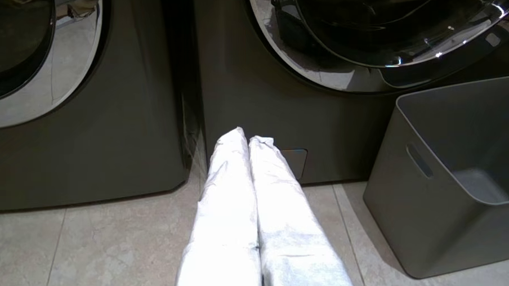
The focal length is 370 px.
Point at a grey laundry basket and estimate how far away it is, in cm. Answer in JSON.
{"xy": [499, 134], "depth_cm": 85.2}
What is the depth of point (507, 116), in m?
0.81
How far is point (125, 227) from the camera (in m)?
0.90
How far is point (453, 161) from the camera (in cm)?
90.7
